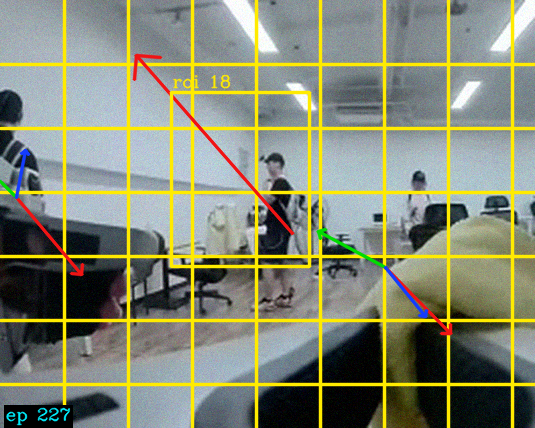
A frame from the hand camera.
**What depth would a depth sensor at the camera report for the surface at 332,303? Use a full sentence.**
From the viewpoint of this photo, the surface at 332,303 is 12.2 feet away.

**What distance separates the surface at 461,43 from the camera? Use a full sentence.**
From the lens, the surface at 461,43 is about 11.4 feet away.

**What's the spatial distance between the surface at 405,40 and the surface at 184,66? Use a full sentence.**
The distance of the surface at 405,40 from the surface at 184,66 is about 10.1 feet.

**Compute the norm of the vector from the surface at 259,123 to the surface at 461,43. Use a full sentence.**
As the crow flies, the surface at 259,123 to the surface at 461,43 is 13.1 feet.

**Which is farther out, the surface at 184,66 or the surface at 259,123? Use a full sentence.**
Of the surface at 184,66 and the surface at 259,123, the one with the larger depth is the surface at 259,123.

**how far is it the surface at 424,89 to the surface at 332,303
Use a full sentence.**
The surface at 332,303 lies at a distance from the surface at 424,89 of about 13.2 feet.

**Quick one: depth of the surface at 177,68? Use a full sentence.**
The range from the camera to the surface at 177,68 is 13.5 feet.

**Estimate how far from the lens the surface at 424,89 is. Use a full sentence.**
From the lens, the surface at 424,89 is about 15.6 feet away.

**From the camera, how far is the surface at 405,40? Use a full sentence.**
From the viewpoint of this photo, the surface at 405,40 is 11.1 feet away.

